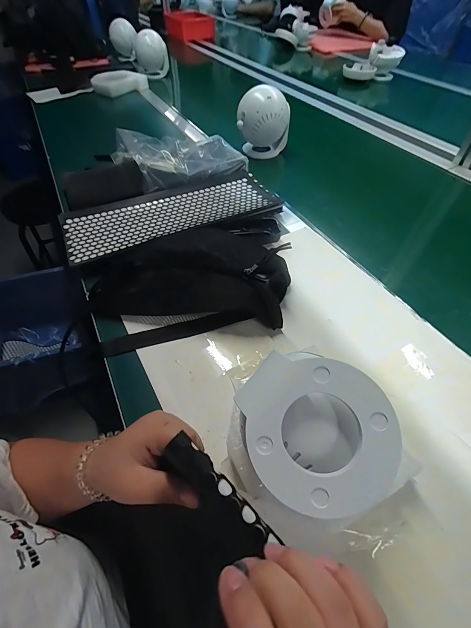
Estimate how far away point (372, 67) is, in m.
0.956
